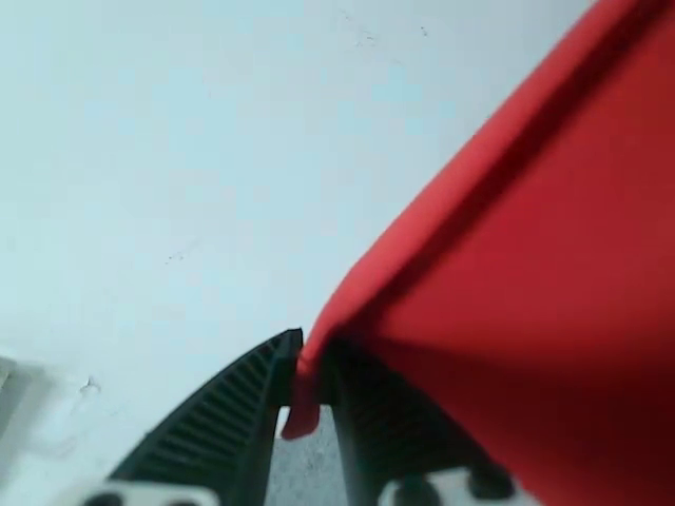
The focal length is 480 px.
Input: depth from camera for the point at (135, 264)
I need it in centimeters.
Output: Approximately 34.2 cm
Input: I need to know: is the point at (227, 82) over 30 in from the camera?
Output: No
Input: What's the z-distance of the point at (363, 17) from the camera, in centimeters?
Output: Approximately 27.1 cm
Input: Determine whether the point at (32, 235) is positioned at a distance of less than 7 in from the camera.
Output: No
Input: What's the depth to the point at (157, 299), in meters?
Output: Approximately 0.364 m
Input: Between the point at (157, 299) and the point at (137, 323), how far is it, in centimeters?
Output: Approximately 2.9 cm
